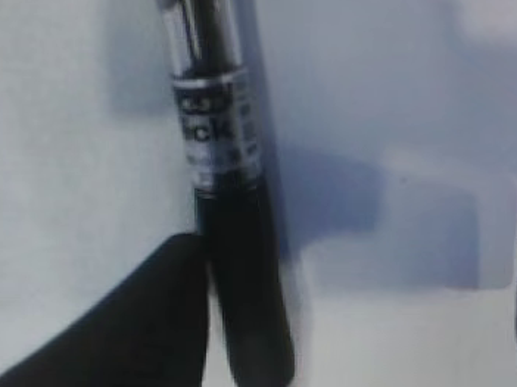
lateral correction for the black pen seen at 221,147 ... Left
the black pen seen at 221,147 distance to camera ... 11 centimeters
